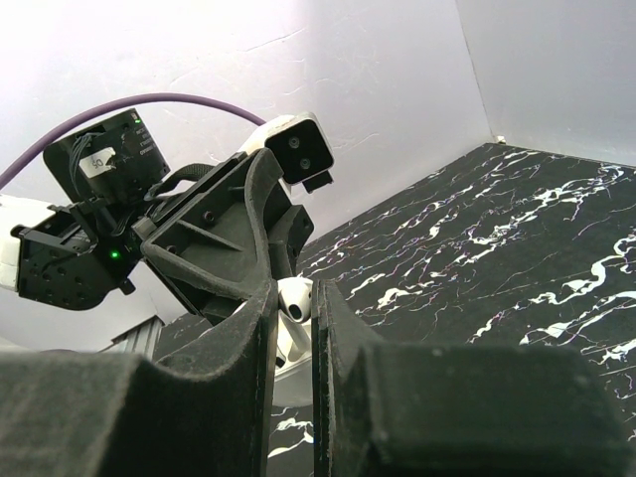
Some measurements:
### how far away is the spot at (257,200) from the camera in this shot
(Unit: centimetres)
Depth: 22.6 cm.

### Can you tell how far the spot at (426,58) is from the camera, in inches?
That's 27.2 in.

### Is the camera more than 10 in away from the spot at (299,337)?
nope

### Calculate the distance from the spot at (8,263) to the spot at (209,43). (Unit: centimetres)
I'd say 45.4 cm.

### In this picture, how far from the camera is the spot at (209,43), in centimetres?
Close to 60.0 cm.

